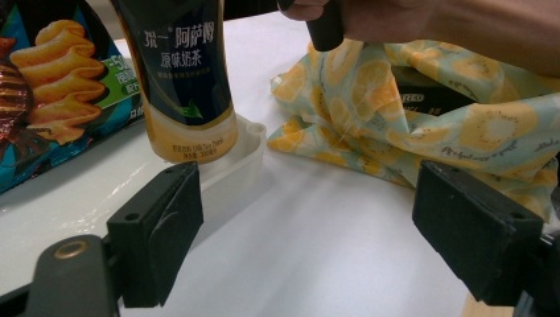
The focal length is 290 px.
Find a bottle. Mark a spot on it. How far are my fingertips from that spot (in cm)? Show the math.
Where the fingertips would meet: pixel (304, 177), depth ≈ 11.4 cm
Bottle: pixel (188, 79), depth ≈ 15.3 cm
Forward = object depth − fingertip depth = 15.3 − 11.4 = 3.9 cm
Right of the fingertips ≈ -5.9 cm
Down from the fingertips ≈ -4.9 cm
Total distance = √(forward² + right² + down²) = √(3.9² + (-5.9)² + (-4.9)²) = 8.6 cm
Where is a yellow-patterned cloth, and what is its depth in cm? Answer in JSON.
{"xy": [490, 130], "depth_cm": 19.6}
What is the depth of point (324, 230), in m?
0.214
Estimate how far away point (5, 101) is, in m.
0.173
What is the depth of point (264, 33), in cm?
50.8
